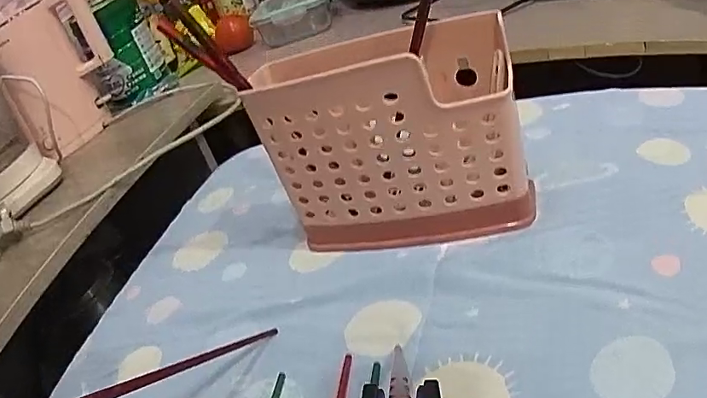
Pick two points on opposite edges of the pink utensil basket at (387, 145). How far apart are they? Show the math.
Actual size ≈ 15.9 cm
Edges: (368, 37), (406, 245)
Size in the image = √((406 - 368)² + (245 - 37)²) = 211 px
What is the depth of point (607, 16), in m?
0.60
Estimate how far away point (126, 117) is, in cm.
71.0
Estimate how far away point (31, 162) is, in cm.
58.6
